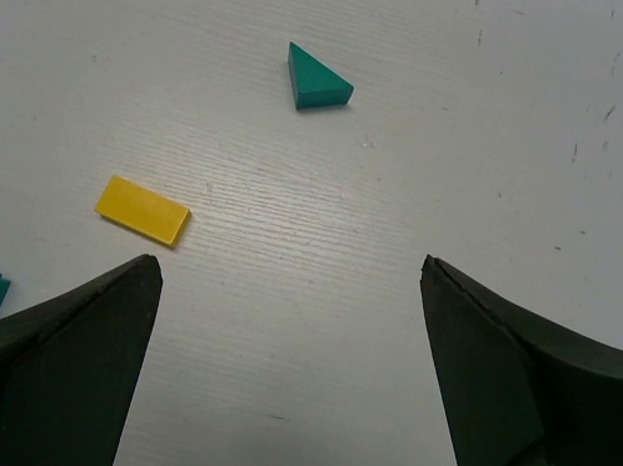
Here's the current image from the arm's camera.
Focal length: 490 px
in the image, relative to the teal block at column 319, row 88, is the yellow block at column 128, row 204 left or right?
left
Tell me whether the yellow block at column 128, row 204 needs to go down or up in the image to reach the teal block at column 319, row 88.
up
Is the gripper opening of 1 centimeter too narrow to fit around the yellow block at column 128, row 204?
yes
